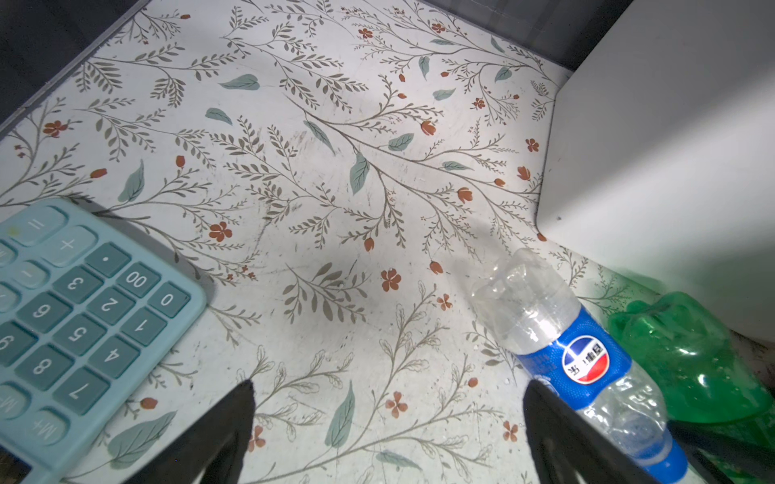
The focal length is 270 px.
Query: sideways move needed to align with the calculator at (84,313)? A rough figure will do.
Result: For the calculator at (84,313): 16 cm left.
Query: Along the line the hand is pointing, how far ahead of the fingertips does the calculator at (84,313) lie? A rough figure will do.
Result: Around 6 cm forward.
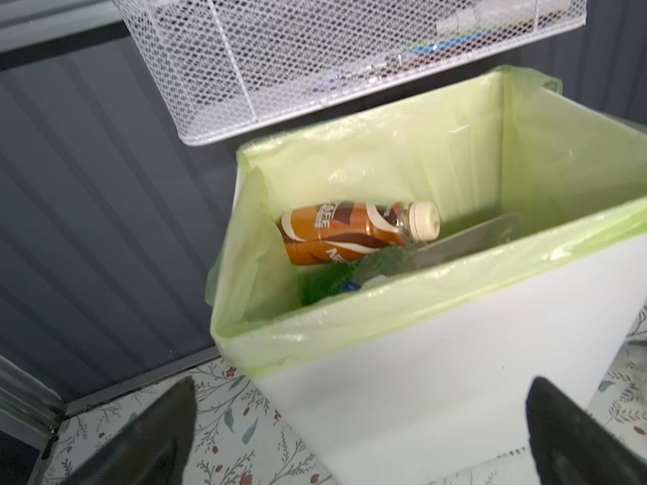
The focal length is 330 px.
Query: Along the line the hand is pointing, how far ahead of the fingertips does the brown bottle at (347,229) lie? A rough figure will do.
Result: Around 21 cm forward.
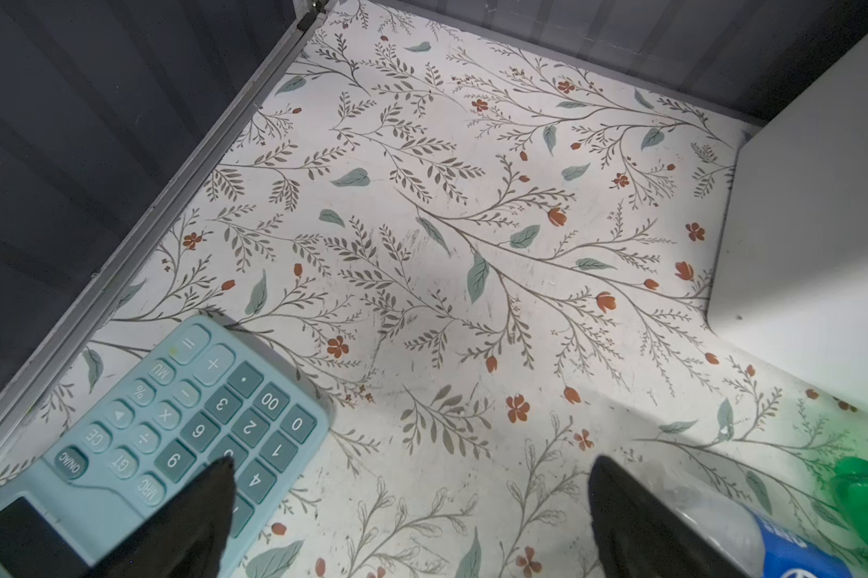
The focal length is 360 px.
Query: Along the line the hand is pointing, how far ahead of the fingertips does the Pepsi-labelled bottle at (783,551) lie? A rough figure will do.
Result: Around 3 cm forward.
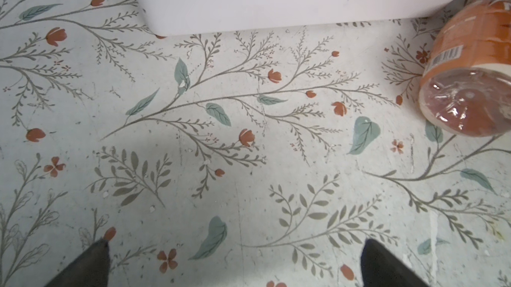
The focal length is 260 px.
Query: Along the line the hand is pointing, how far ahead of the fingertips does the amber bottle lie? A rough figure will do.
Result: Around 9 cm forward.
